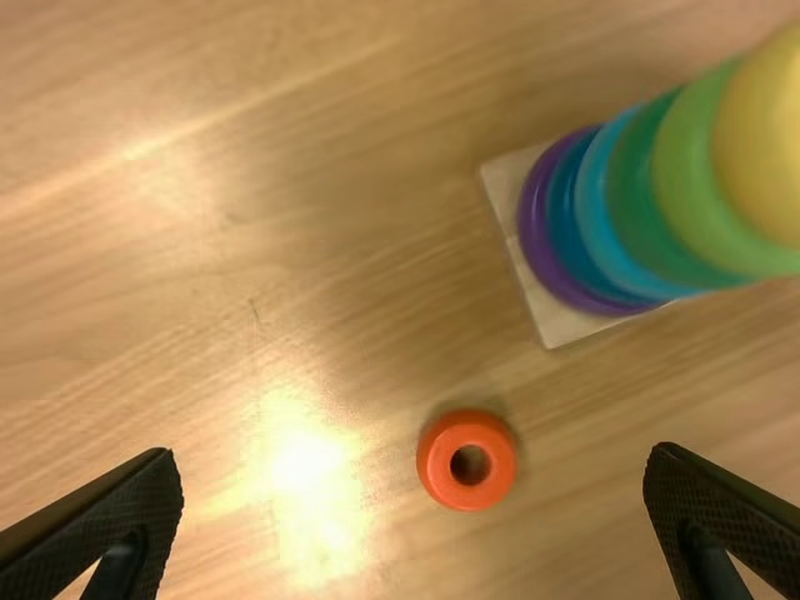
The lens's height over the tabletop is 0.22 m.
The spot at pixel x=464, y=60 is 0.00 m above the tabletop.
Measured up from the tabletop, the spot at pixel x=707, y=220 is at 0.12 m.
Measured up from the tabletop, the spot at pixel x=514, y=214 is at 0.02 m.
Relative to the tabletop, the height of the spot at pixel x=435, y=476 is 0.02 m.
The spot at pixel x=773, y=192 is 0.13 m above the tabletop.
